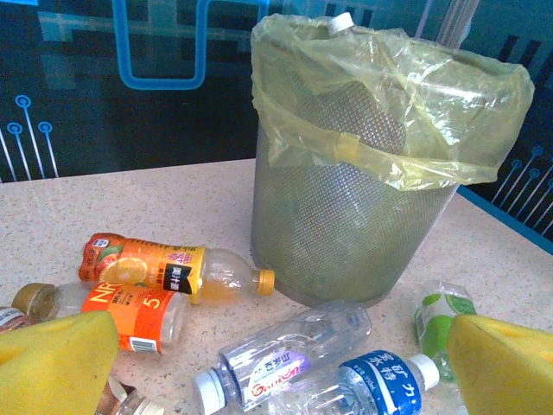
Prompt: Along the viewing direction, how far away is the point at (382, 398)?
Response: Its depth is about 26.6 cm.

Prompt: What's the depth of the point at (184, 252) in this frame?
Response: Close to 36.4 cm.

Prompt: Work out how far the point at (316, 330) is from the camera's viewpoint.
Response: Approximately 32.4 cm.

Prompt: Estimate the real-world distance between the point at (369, 201) and the point at (382, 398).
Response: Estimated: 16.1 cm.

